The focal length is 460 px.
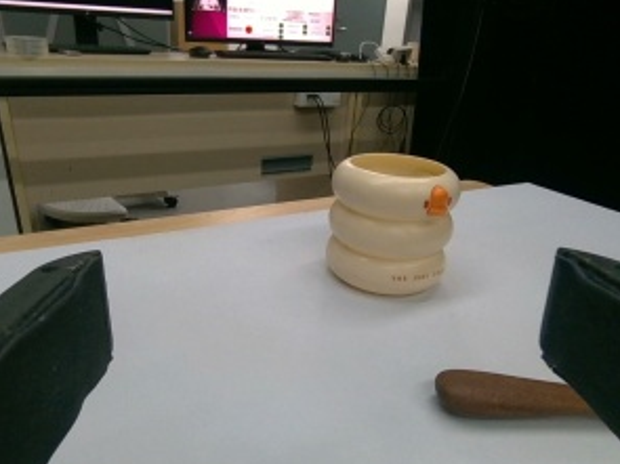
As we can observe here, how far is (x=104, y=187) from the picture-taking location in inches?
55.33

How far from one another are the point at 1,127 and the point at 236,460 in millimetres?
1323

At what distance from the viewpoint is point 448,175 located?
14.18 inches

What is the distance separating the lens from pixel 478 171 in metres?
1.460

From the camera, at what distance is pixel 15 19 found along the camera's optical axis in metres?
1.760

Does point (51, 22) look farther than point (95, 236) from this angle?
Yes

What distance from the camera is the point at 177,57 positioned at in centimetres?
140.8

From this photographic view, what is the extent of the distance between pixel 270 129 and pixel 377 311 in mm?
1357

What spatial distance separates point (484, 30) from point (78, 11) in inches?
51.17

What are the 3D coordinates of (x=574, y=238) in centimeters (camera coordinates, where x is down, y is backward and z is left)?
(0.7, -52.5, -29.2)

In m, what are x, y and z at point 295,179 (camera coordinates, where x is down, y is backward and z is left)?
(-0.201, -1.752, 0.059)

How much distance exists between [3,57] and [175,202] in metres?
1.121

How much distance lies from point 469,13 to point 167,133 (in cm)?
99.7

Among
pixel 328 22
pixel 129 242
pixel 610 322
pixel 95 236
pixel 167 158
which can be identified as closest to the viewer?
pixel 610 322

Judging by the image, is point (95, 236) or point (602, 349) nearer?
point (602, 349)

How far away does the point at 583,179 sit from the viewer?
3.673ft

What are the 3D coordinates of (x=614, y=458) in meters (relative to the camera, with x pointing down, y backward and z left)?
(0.114, -0.239, -0.153)

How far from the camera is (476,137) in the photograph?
1454 mm

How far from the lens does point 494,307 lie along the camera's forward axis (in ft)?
1.215

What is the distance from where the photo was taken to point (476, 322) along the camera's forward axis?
348mm

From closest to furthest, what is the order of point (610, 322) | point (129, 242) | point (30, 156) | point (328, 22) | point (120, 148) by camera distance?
point (610, 322), point (129, 242), point (30, 156), point (120, 148), point (328, 22)

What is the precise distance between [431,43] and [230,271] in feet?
4.768

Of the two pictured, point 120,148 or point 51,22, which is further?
point 51,22
